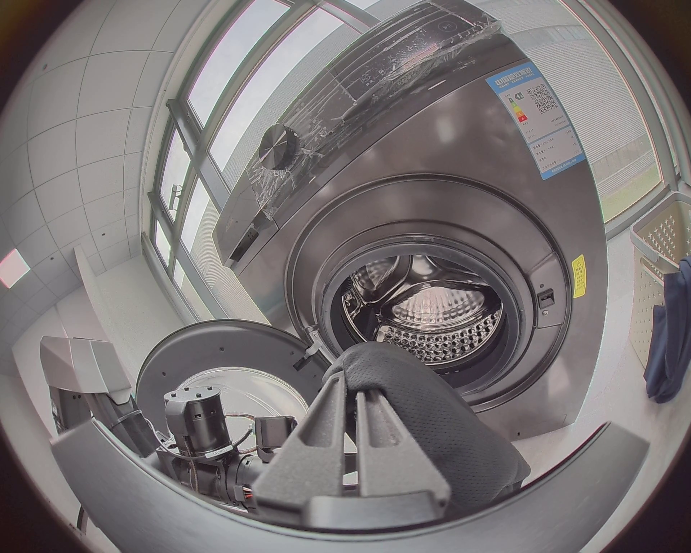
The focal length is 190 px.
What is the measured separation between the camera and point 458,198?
164mm

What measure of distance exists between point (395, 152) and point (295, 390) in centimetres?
41.1

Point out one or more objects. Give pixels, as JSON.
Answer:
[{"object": "dark blue cloth", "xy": [670, 338]}]

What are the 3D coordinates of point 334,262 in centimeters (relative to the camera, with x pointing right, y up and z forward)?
(-1.5, 2.0, 26.9)

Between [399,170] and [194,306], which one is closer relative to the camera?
[399,170]

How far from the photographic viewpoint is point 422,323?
56.3cm

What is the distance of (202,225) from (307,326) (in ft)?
6.636

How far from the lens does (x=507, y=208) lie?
0.144 m

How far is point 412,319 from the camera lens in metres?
0.586

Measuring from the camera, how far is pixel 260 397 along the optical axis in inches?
10.49

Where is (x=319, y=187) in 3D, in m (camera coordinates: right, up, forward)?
(-0.031, 0.108, 0.214)

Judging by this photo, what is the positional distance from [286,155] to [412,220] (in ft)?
0.552

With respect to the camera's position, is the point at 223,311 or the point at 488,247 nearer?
the point at 488,247

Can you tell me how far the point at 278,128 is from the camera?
18.5 centimetres

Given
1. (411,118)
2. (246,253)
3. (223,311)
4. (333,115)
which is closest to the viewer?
(411,118)

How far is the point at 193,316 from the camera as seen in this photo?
2960 mm

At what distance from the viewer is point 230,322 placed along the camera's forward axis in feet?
1.006

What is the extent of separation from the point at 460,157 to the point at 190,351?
467 millimetres
